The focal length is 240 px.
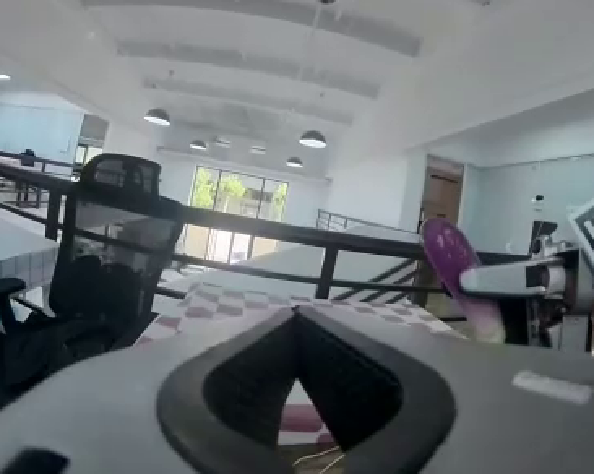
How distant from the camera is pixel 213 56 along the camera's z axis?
3.659 meters

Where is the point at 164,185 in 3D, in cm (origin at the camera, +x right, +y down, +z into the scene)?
(-330.2, -119.5, 554.1)

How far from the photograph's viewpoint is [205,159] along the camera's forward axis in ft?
18.438

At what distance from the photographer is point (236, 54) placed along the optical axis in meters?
3.675

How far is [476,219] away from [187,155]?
6476 millimetres

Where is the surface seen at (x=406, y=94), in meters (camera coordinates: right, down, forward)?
(1.906, -2.353, 3.535)

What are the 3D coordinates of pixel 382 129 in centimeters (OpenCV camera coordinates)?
(166.6, -203.1, 427.7)

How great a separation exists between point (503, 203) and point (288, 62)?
4.519m

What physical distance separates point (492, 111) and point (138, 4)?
4.986 m

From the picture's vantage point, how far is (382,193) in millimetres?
4443

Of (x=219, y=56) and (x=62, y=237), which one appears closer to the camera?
(x=62, y=237)

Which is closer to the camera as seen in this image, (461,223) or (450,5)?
(450,5)

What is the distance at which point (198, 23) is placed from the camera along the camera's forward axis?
110.92 inches

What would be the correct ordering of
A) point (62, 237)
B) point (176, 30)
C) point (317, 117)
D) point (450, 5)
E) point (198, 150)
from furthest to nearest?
point (198, 150), point (317, 117), point (176, 30), point (450, 5), point (62, 237)

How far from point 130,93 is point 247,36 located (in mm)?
3114

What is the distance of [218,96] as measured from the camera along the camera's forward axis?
4646 mm

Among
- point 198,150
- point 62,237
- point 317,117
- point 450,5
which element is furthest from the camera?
point 198,150

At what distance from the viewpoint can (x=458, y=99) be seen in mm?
2522

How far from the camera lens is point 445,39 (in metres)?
2.476

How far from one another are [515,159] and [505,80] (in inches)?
67.87

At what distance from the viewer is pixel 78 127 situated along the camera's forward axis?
160.41 inches

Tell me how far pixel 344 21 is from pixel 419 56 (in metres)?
1.273
